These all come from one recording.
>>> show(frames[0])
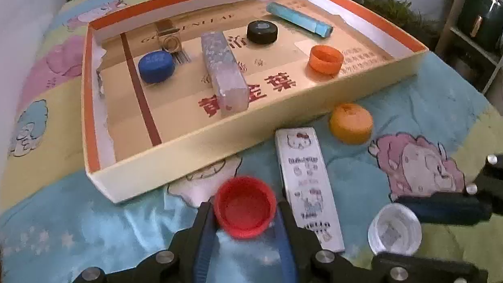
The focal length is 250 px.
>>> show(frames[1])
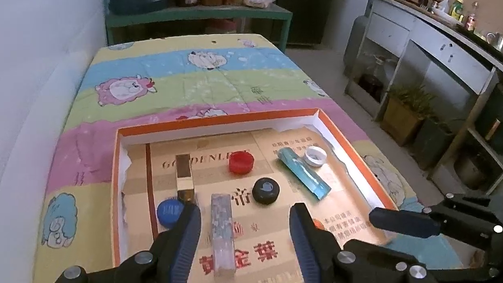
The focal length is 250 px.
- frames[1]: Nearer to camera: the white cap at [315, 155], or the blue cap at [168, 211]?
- That would be the blue cap.
